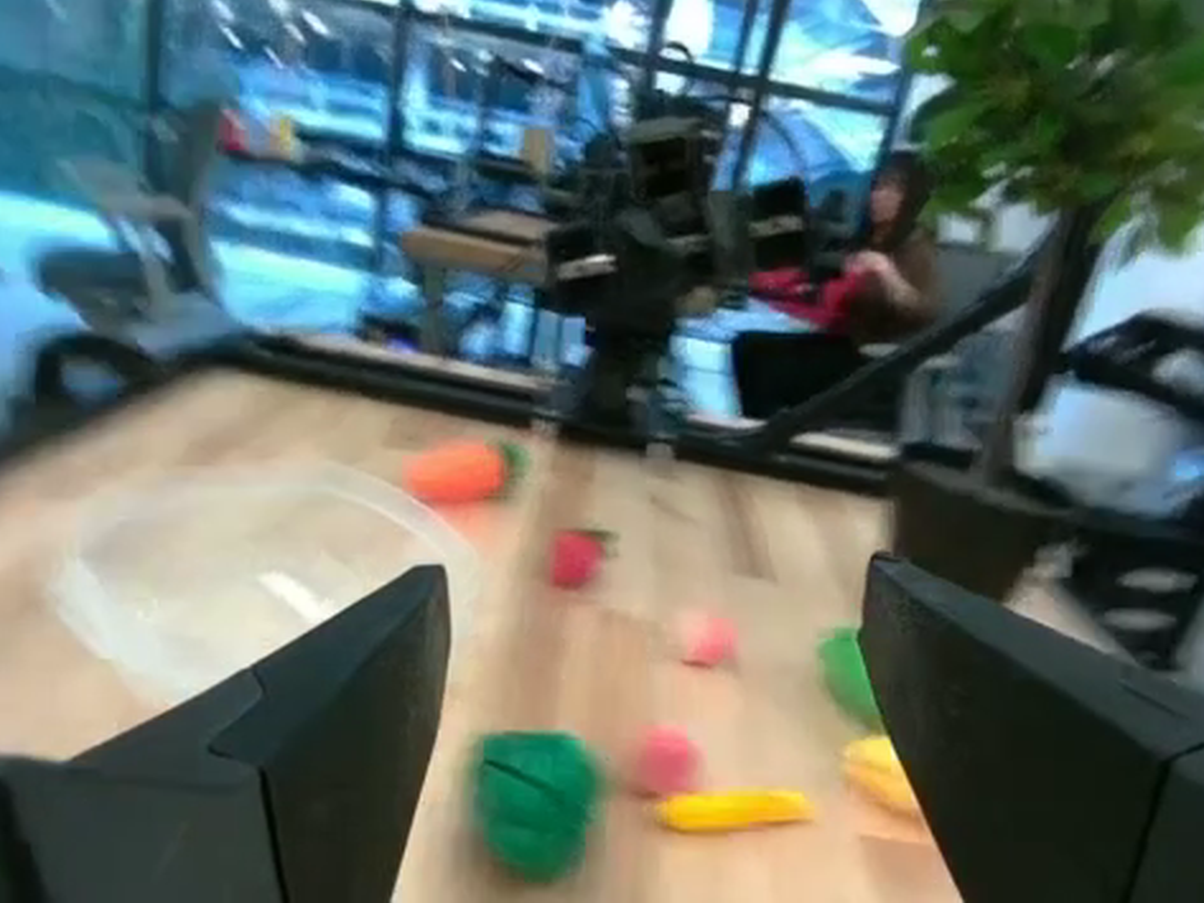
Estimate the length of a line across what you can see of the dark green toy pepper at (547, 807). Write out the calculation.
Actual size ≈ 4.2 cm
Edge pixels: (477, 807), (596, 807)
Apparent size = 596 - 477 = 119 px
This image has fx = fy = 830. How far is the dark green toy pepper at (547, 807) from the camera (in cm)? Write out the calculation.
Distance = focal length × actual size / apparent size = 830 × 4.2 / 119 = 29.3 cm
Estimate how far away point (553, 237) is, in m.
0.569
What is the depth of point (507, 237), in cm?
221.6
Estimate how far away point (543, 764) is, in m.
0.290
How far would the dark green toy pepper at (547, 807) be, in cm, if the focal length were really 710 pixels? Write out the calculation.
Distance = focal length × actual size / apparent size = 710 × 4.2 / 119 = 25.1 cm
